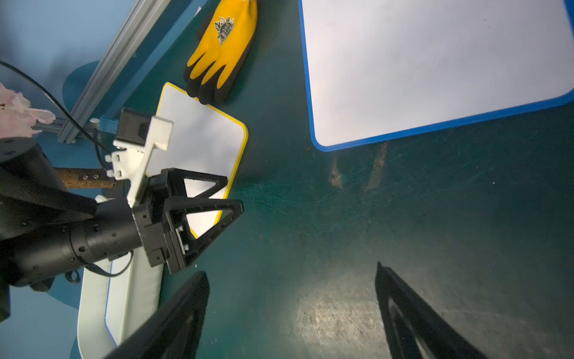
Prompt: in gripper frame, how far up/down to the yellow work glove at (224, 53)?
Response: 100 millimeters up

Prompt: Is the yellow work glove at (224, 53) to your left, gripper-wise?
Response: yes

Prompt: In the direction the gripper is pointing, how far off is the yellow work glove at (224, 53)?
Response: ~294 millimeters

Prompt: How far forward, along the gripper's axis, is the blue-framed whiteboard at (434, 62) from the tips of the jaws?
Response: ~146 millimeters

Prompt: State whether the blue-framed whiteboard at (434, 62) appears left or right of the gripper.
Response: right

